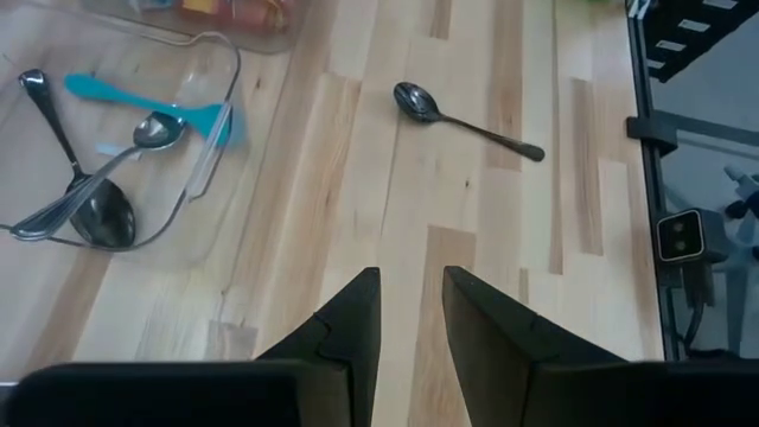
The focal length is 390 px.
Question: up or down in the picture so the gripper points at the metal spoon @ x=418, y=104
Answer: Up.

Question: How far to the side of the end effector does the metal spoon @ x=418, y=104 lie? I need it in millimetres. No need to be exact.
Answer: Right 25 mm.

